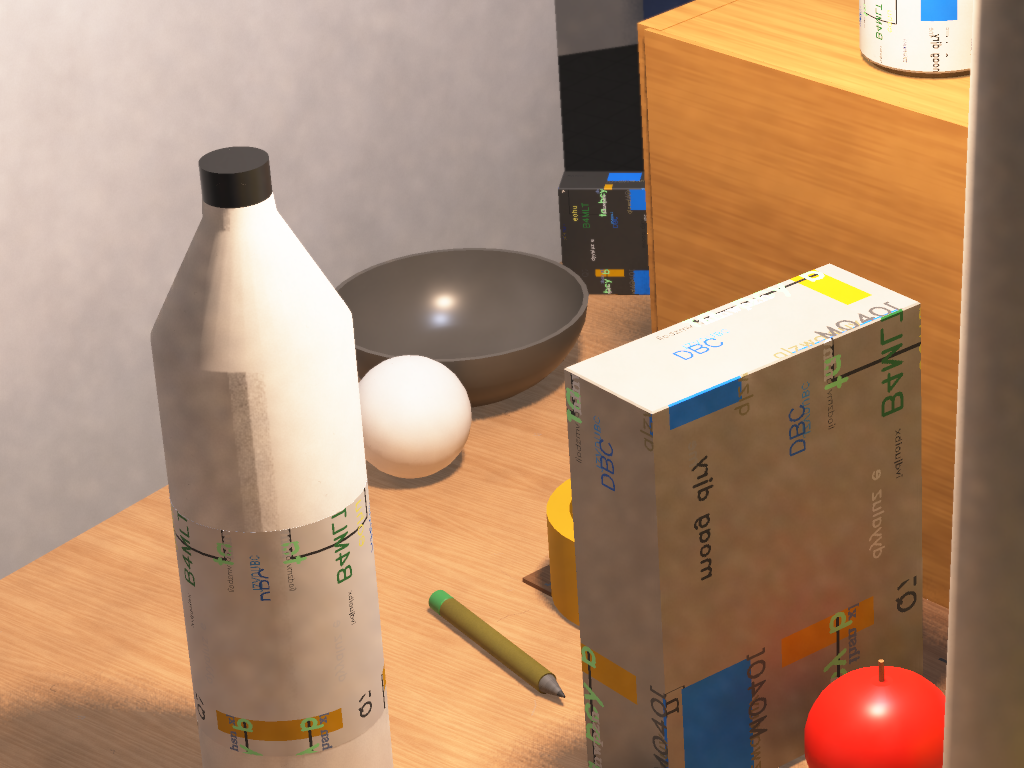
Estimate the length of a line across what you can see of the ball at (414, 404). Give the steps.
Actual span ≈ 6.6 cm
Opposite edges: (410, 355), (421, 476)
Span in pixels = √((421 - 410)² + (476 - 355)²) = 121 px
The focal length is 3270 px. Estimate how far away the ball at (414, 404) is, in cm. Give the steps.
Distance = focal length × actual span / span in pixels = 3270 × 6.6 / 121 = 178.4 cm
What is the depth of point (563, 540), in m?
1.61
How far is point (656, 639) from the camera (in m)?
1.43
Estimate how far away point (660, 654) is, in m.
1.43
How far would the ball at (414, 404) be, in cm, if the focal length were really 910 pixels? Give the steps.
Distance = focal length × actual span / span in pixels = 910 × 6.6 / 121 = 49.6 cm
